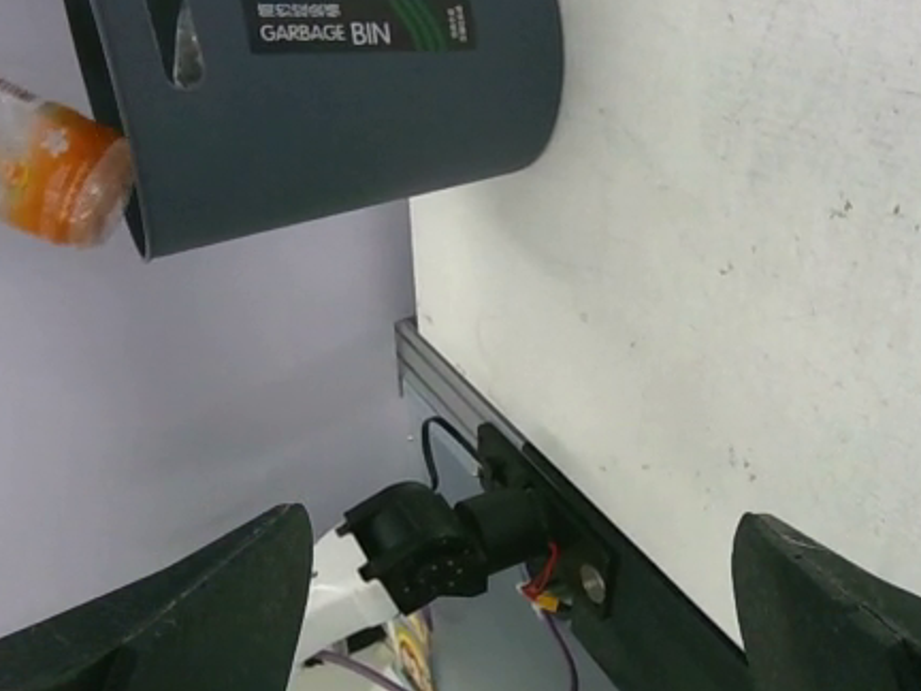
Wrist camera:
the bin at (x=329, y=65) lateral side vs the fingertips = left
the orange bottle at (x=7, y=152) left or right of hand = left
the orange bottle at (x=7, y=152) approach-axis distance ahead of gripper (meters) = 0.27
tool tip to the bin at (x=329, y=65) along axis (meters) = 0.32
